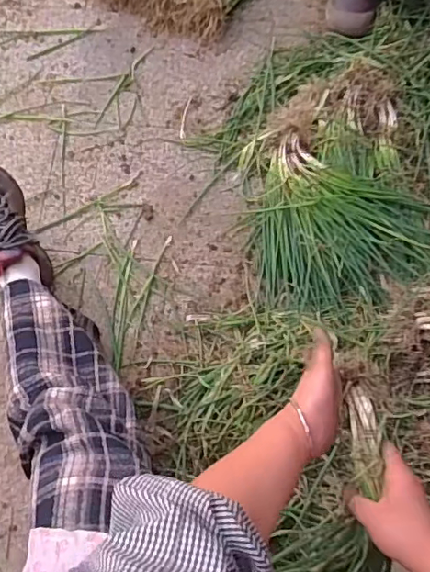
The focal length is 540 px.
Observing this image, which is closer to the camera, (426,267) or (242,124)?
(426,267)

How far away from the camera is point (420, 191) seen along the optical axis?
1053mm

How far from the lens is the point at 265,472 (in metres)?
0.441

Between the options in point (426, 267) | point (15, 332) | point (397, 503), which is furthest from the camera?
point (426, 267)

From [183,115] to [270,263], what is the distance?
15.14 inches

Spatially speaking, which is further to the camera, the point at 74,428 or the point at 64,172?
the point at 64,172

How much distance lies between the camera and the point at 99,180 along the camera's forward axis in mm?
1127

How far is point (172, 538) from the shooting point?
31.8 cm

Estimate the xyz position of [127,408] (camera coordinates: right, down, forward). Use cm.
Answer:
(-12.7, 17.7, 76.0)

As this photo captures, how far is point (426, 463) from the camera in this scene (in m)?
0.876

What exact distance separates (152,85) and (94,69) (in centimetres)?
14.2

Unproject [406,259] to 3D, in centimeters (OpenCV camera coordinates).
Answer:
(34.8, -4.5, 99.6)

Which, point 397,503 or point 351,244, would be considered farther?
point 351,244

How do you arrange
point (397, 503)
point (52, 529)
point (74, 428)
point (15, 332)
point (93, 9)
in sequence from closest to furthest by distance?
point (397, 503), point (52, 529), point (74, 428), point (15, 332), point (93, 9)

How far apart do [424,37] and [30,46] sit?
32.91 inches

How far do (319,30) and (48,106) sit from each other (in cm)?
60.3

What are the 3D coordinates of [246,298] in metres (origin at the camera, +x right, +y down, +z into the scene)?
(0.059, 0.027, 1.011)

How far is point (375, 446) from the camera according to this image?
51.5 centimetres

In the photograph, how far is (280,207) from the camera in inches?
40.76

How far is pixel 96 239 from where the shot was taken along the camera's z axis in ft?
3.521

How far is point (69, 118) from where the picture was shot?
118.2cm

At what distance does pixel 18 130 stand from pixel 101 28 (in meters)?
0.308

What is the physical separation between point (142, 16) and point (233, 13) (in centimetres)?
20.2
